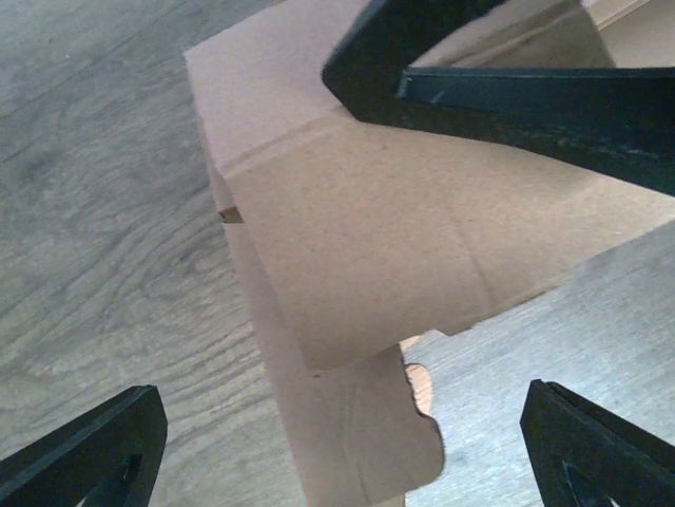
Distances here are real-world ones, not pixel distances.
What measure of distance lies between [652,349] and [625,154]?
0.274 meters

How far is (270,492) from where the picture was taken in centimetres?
28.9

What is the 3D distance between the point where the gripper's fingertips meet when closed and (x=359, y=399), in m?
0.005

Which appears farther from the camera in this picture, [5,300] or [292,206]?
[5,300]

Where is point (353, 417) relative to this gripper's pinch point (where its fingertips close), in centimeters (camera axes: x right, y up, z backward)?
(0.2, -0.4, -0.3)

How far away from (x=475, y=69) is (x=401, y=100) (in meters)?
0.014

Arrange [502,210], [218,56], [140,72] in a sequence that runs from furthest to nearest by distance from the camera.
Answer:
[140,72]
[218,56]
[502,210]

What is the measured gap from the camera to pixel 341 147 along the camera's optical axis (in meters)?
0.090

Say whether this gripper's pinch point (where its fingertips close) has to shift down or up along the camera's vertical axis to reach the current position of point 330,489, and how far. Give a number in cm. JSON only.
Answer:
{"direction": "down", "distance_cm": 2.3}

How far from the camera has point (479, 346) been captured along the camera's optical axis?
0.280 metres

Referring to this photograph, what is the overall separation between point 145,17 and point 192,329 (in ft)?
0.806

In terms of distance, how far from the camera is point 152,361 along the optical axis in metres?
0.304

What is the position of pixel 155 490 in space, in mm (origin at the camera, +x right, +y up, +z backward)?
(-136, -170, -298)

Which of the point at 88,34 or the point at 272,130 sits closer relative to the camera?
the point at 272,130

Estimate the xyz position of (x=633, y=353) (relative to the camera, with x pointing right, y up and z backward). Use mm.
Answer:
(192, -63, -269)

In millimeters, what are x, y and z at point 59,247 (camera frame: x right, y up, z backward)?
(-219, 7, -318)

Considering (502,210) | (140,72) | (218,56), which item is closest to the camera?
(502,210)

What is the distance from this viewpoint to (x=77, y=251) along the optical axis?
31.6 cm

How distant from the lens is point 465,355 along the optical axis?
0.280 m

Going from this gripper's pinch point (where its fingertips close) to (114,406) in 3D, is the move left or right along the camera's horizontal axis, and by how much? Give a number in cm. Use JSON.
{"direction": "left", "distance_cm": 4.4}

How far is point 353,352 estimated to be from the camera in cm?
8.7

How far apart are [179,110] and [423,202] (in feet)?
0.932

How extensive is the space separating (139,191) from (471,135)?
29.7 centimetres

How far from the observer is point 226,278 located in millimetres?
301

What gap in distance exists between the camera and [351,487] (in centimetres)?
10.1

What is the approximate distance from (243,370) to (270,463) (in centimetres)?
6.8
